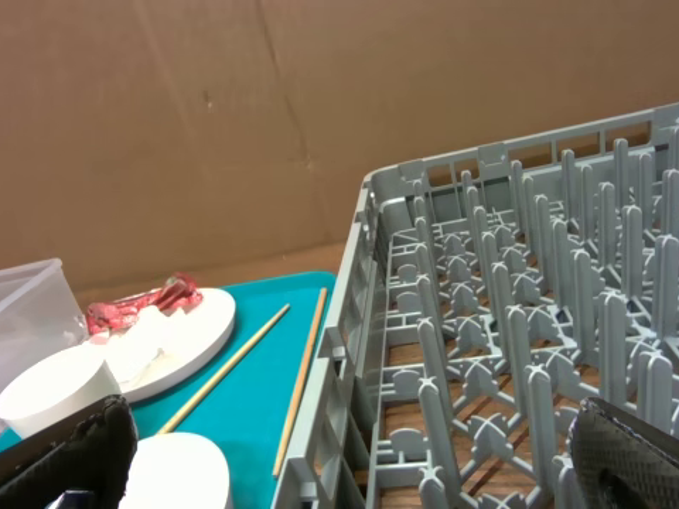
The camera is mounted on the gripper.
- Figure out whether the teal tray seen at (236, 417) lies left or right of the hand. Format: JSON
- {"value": "left"}
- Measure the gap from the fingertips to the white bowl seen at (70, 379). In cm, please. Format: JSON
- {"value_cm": 32.0}
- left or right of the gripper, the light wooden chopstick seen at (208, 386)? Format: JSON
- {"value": "left"}
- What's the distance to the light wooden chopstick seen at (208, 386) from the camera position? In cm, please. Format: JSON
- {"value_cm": 41.7}
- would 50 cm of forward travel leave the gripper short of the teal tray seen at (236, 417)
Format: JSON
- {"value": false}
